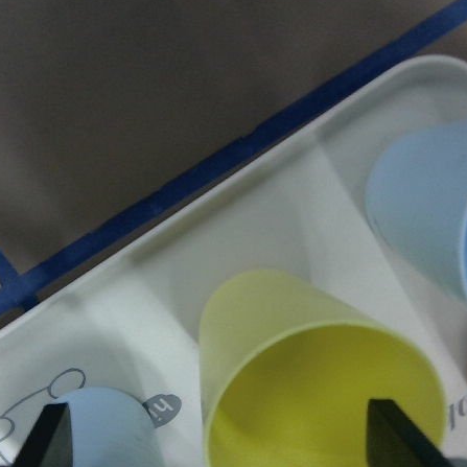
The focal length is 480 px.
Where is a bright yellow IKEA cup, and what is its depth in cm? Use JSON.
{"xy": [295, 362], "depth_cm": 21.3}
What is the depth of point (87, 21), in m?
0.19
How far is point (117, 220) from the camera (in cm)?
21.2
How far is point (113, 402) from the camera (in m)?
0.21
